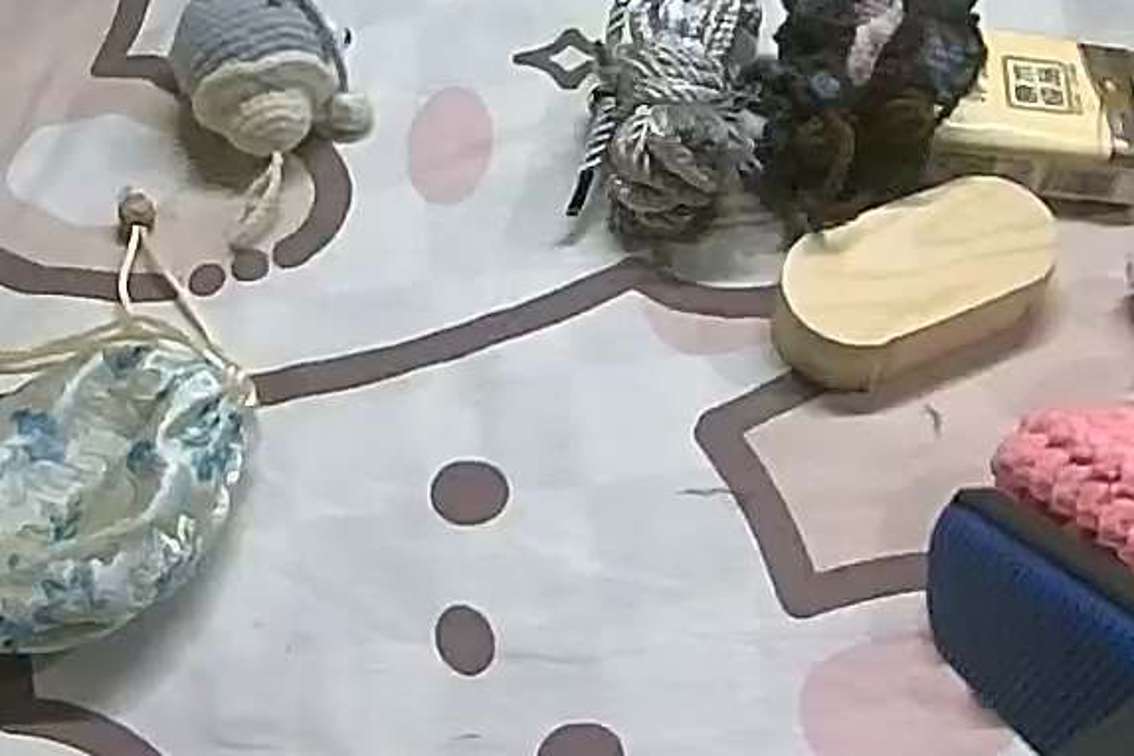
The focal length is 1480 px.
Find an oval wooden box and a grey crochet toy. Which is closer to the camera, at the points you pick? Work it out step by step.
Oval wooden box: at (921, 289), depth ≈ 40.8 cm
Grey crochet toy: at (258, 60), depth ≈ 46.1 cm
Depths: 40.8 < 46.1
Closer: oval wooden box
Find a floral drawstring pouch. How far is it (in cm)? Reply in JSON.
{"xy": [90, 507], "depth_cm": 36.9}
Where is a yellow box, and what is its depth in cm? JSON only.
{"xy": [1049, 109], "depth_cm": 44.5}
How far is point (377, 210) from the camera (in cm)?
47.0
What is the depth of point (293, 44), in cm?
46.8
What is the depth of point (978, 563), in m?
0.121
